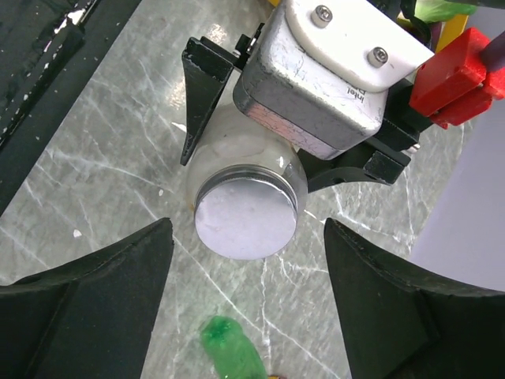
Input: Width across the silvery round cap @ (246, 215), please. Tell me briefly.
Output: 51 mm or so.
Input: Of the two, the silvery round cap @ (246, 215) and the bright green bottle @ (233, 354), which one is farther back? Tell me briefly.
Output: My answer is the bright green bottle.
